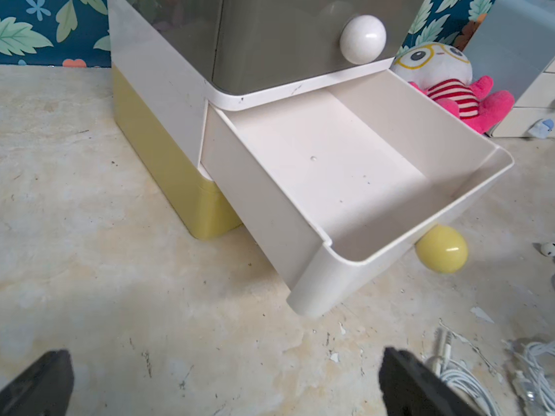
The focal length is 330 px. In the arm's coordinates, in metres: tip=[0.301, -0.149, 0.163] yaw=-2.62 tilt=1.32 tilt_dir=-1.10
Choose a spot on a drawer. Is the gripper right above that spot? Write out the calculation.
Drawer: at (271, 199)
Going straight down, the gripper lands: below the picture
Gap right in the picture ≈ 0.027 m
Gap up in the picture ≈ 0.094 m
Picture right, in the arm's axes = (cos(yaw), sin(yaw)) = (cos(-2.62), sin(-2.62)) = (-0.867, -0.498)
Picture up, in the arm's axes = (-sin(yaw), cos(yaw)) = (0.498, -0.867)
Move = gap right · picture right + gap up · picture up = 0.027 · (-0.867, -0.498) + 0.094 · (0.498, -0.867) = (0.023, -0.095) m
New position = tip + move = (0.301, -0.149) + (0.023, -0.095) = (0.324, -0.244) m
Length of the move = √(0.023² + (-0.095)²) = 0.098 m
Lined up (within 0.02 m)? 0.098 ≥ 0.02, so no
